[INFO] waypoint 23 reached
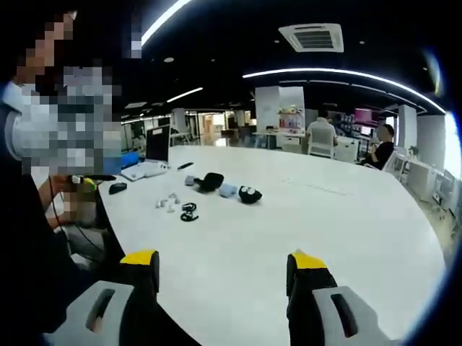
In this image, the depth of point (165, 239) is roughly 0.308 meters.
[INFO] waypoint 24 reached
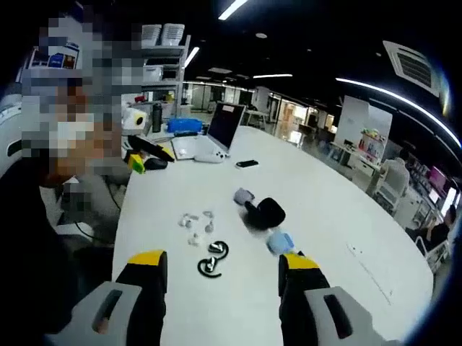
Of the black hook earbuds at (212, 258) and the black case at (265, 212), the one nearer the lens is the black hook earbuds.
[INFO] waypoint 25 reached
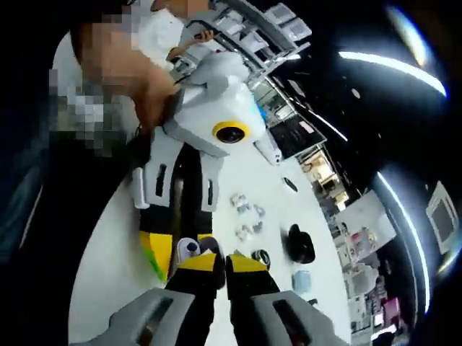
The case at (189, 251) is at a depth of 0.119 meters.
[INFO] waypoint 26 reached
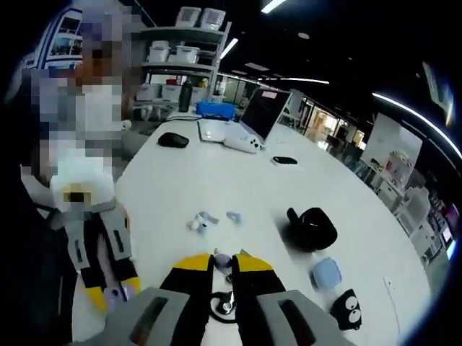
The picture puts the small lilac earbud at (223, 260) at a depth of 0.113 meters.
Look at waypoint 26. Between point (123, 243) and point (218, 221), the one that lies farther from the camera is point (218, 221).
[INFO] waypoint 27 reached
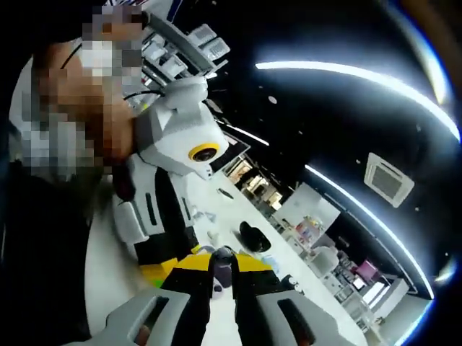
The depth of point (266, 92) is 2.846 meters.
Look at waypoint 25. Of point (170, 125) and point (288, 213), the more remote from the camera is point (288, 213).
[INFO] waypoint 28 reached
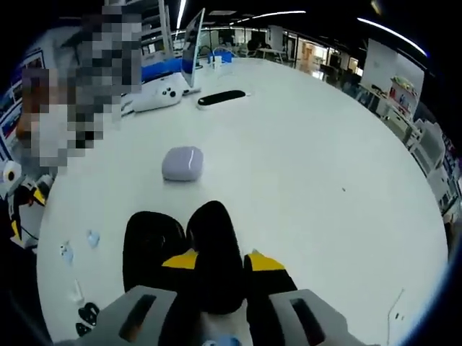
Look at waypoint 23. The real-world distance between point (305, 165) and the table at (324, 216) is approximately 0.517 meters.
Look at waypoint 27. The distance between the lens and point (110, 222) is 0.117 meters.
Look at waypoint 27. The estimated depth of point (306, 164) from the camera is 4.114 meters.
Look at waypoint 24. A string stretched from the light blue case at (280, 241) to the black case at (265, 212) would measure 0.102 meters.
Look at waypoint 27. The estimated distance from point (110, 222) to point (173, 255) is 0.076 meters.
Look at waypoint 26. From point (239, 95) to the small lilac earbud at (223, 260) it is 6.783 meters.
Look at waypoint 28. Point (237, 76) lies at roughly 0.489 meters from the camera.
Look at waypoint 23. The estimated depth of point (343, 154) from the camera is 2.237 meters.
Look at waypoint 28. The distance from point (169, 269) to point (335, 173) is 0.232 meters.
